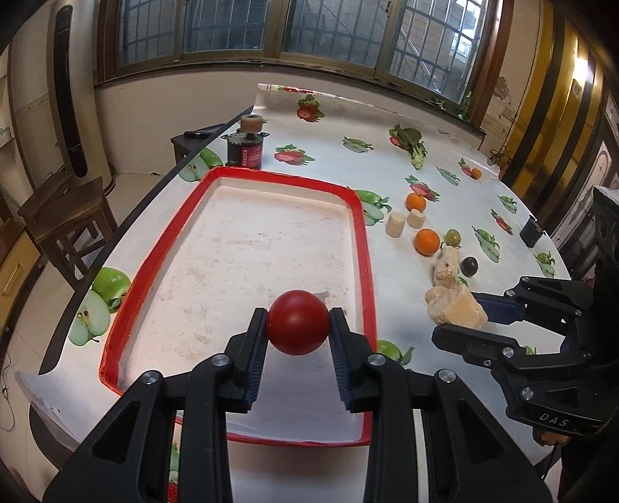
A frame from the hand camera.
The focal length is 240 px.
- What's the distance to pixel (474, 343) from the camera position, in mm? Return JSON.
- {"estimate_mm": 99}
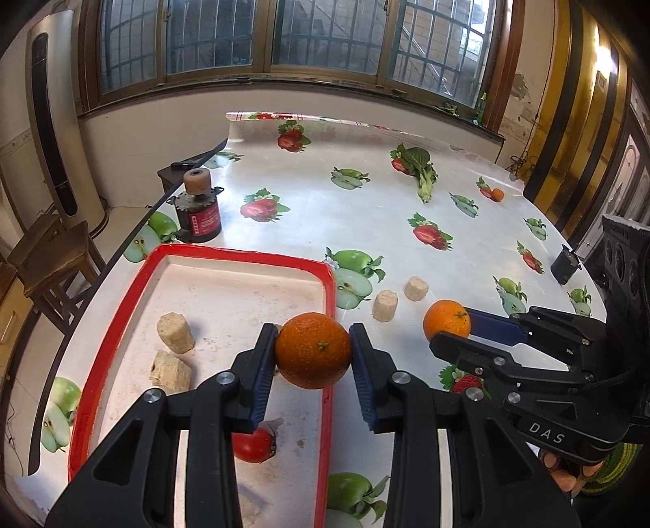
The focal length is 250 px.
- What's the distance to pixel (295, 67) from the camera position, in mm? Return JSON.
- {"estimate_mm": 1016}
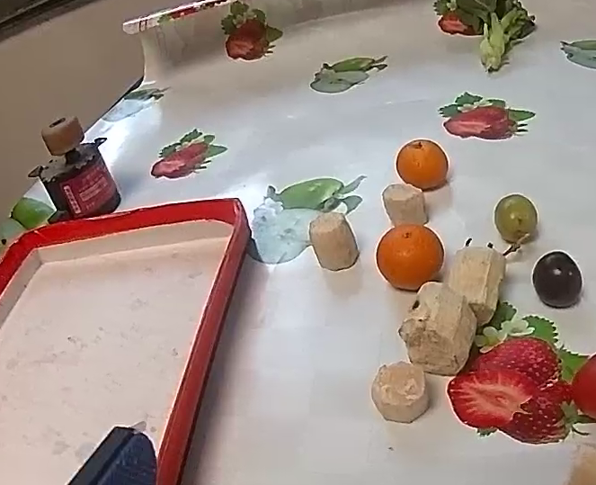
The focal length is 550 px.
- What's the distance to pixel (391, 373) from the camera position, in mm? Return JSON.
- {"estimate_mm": 237}
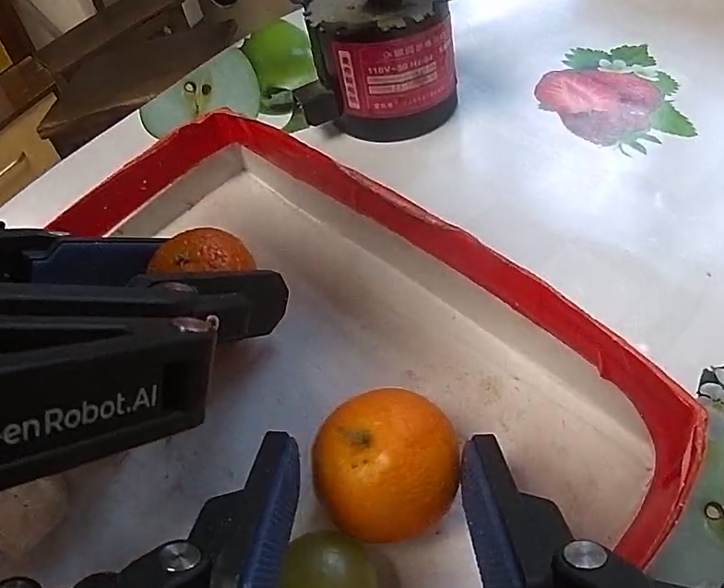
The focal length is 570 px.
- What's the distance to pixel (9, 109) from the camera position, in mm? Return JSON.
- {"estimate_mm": 1365}
